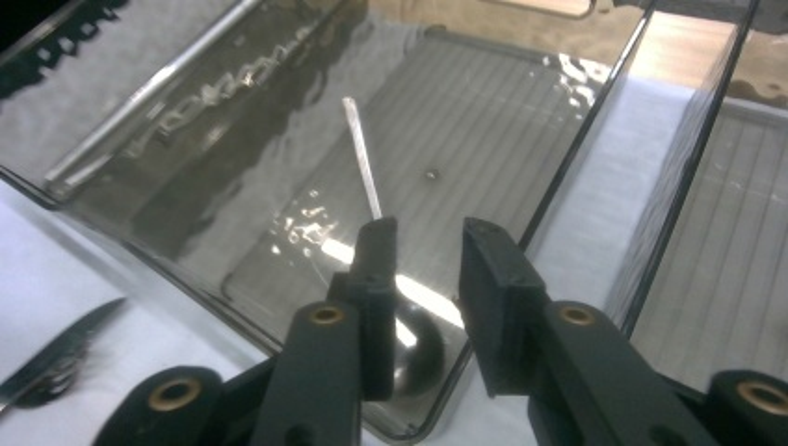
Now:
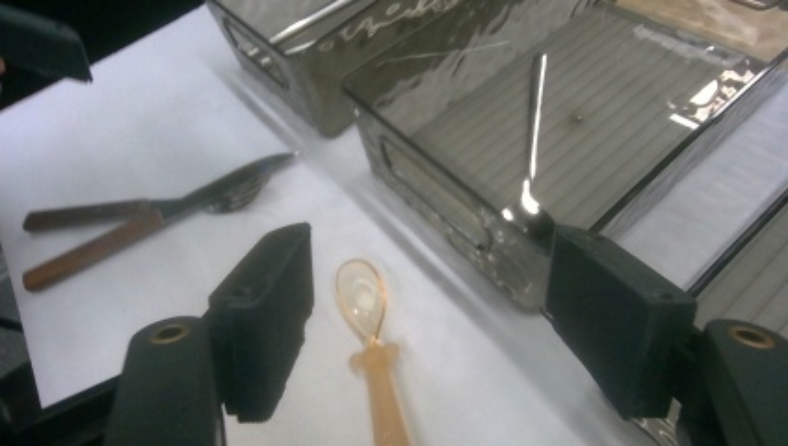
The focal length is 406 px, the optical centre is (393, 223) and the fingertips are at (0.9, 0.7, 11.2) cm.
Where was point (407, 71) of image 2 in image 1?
[219, 182]
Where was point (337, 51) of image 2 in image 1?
[128, 175]
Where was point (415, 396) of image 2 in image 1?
out of view
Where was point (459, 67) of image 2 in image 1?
[289, 149]
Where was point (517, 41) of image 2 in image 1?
[352, 97]
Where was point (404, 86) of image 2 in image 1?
[222, 197]
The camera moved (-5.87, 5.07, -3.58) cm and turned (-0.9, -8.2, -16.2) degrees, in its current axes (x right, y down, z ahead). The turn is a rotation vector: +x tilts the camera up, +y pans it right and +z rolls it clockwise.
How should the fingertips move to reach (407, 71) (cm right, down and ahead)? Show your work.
In image 1: (219, 182)
Lens distortion: small
With the camera's turn undone = (219, 182) rotated by (0.9, 8.2, 16.2) degrees = (301, 141)
Shift in x = 301 − 407 = -106 px
Pixels from centre = 301 − 393 = -92 px
Depth = (focal length × move right − pixels from centre × move ahead) / shift = (406 × (-5.87) − (-92) × (-3.58)) / (-106) = (-2383.22 − 329.36) / (-106) = -2712.58 / (-106) = 25.6 cm
Right of the camera = (x − centre x) × depth / focal length = (407 − 393) × 25.6 / 406 = 0.9 cm
Down from the camera = (y − centre y) × depth / focal length = (71 − 223) × 25.6 / 406 = -9.6 cm
Offset = (right, down, depth) − fingertips = (0.9, -9.6, 25.6) − (0.9, 0.7, 11.2) = (0.0, -10.3, 14.4) cm
Is that point where the fingertips would close? no
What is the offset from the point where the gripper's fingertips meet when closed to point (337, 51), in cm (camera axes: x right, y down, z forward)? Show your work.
In image 1: (128, 175)
Lens distortion: small
With the camera's turn undone = (128, 175) rotated by (0.9, 8.2, 16.2) degrees = (225, 113)
Shift in x = 225 − 337 = -112 px
Pixels from centre = 225 − 393 = -168 px
Depth = (focal length × move right − pixels from centre × move ahead) / shift = (406 × (-5.87) − (-168) × (-3.58)) / (-112) = (-2383.22 − 601.44) / (-112) = -2984.66 / (-112) = 26.6 cm
Right of the camera = (x − centre x) × depth / focal length = (337 − 393) × 26.6 / 406 = -3.7 cm
Down from the camera = (y − centre y) × depth / focal length = (51 − 223) × 26.6 / 406 = -11.3 cm
Offset = (right, down, depth) − fingertips = (-3.7, -11.3, 26.6) − (0.9, 0.7, 11.2) = (-4.6, -12.0, 15.4) cm
Is that point where the fingertips would close? no
